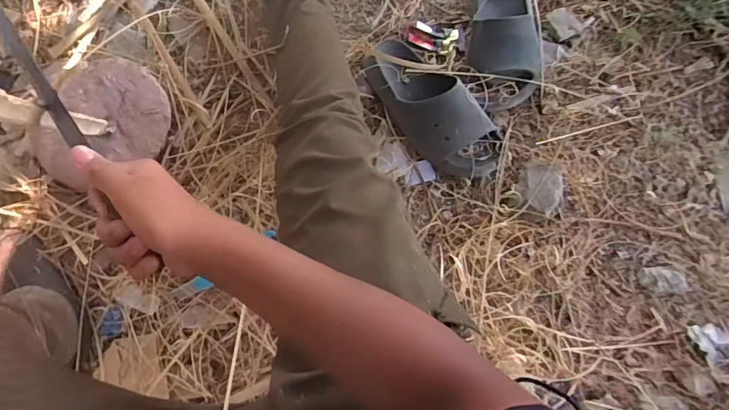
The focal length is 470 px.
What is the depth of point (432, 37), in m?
0.898
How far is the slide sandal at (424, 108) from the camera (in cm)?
80.8
